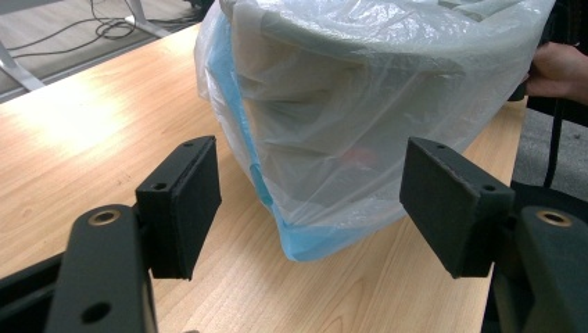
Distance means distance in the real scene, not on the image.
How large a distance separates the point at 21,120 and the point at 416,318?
50.4cm

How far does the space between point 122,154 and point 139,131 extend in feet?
0.14

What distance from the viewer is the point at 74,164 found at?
1.107ft

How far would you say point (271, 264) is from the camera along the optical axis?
0.27 m

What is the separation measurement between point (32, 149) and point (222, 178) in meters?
0.23

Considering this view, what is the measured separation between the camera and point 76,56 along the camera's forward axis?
5.413 feet

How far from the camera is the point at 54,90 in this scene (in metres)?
0.43

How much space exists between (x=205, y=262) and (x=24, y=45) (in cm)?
215.6

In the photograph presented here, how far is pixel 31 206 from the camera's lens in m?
0.30

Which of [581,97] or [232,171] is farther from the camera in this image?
[581,97]

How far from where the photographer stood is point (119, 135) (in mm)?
373

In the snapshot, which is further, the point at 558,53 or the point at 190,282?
the point at 558,53

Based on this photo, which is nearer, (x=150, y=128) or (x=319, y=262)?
(x=319, y=262)

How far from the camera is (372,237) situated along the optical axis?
11.74 inches

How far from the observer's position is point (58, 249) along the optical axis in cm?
27.0

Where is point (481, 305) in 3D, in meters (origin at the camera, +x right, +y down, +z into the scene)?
(0.164, 0.122, 0.260)

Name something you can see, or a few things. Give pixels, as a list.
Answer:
- bagged bin (361, 104)

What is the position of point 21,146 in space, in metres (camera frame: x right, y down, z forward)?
(-0.320, -0.024, 0.351)
